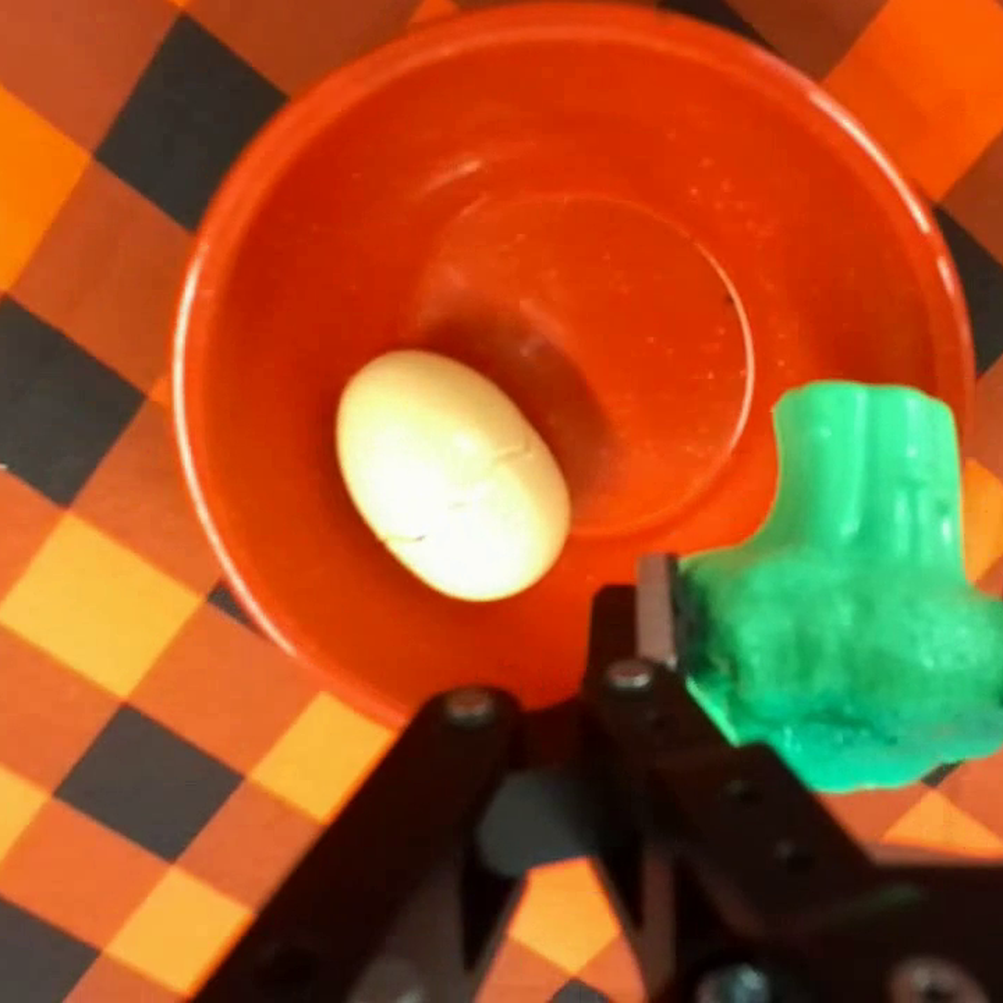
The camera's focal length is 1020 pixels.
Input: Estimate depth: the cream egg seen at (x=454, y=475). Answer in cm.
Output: 22.8cm
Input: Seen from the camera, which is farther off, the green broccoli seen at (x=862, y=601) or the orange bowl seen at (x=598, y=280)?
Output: the orange bowl
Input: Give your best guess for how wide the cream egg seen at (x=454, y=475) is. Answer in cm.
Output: 4.4cm
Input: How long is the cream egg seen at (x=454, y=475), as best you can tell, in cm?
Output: 6.4cm
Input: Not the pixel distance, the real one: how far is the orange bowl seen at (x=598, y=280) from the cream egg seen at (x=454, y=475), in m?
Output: 0.063m
